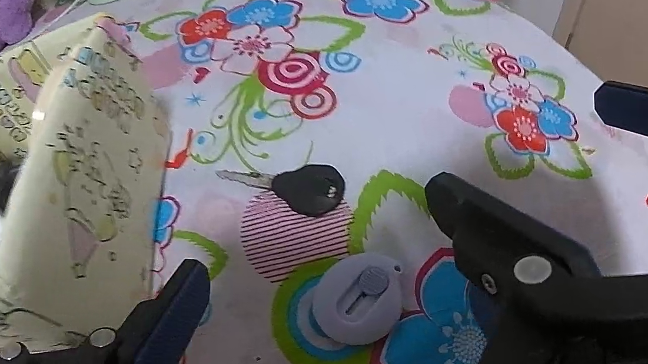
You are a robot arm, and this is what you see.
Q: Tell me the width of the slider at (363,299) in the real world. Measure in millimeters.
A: 41 millimeters
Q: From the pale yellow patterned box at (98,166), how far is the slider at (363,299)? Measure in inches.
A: 4.9 inches
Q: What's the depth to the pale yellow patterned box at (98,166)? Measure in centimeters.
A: 12.4 centimeters
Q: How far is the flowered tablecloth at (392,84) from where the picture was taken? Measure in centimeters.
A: 24.2 centimeters
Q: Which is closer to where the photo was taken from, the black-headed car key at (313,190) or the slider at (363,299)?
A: The slider
